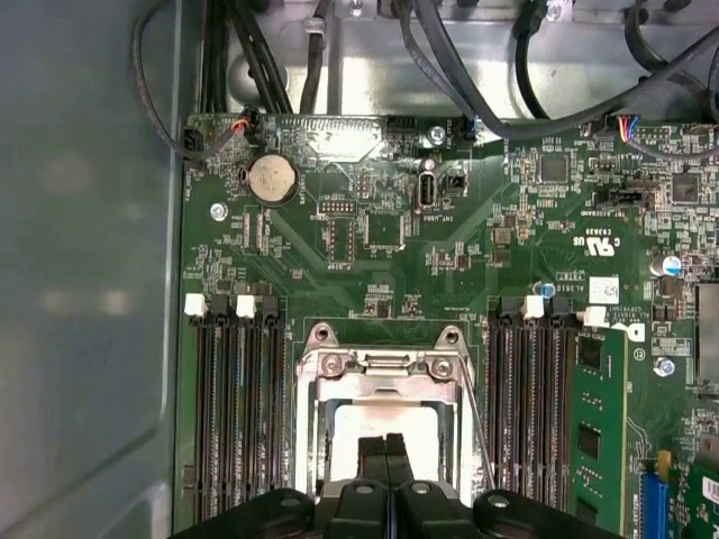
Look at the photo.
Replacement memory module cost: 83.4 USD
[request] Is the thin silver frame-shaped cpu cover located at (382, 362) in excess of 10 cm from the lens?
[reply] Yes.
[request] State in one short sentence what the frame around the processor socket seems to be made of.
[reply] The frame seems to be made of silver-coloured metal.
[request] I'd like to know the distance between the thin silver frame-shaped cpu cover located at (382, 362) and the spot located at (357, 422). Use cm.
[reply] 2.7 cm.
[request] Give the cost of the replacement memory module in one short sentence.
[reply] The replacement memory module costs 83.4 USD.
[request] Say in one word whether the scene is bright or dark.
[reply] Bright
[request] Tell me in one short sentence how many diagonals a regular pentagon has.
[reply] A regular pentagon has five diagonals.
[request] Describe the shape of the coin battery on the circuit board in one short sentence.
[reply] The battery is a flat, round disc.
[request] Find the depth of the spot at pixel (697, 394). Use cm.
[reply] 19.1 cm.
